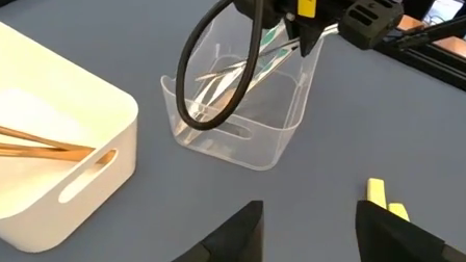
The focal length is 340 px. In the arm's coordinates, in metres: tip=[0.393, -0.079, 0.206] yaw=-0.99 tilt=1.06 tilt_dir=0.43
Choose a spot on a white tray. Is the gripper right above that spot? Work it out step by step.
White tray: at (15, 187)
Where the gripper would land: below the picture
Error right in the picture ≈ -0.199 m
Error up in the picture ≈ 0.113 m
Picture right, in the arm's axes = (cos(yaw), sin(yaw)) = (cos(-0.99), sin(-0.99)) = (0.549, -0.836)
Picture up, in the arm's axes = (-sin(yaw), cos(yaw)) = (0.836, 0.549)
Move = error right · picture right + error up · picture up = -0.199 · (0.549, -0.836) + 0.113 · (0.836, 0.549) = (-0.015, 0.228) m
Target = tip + move = (0.393, -0.079) + (-0.015, 0.228) = (0.378, 0.149) m
Distance to move = √((-0.015)² + 0.228²) = 0.228 m
Lined up (within 0.02 m)? 0.228 ≥ 0.02, so no
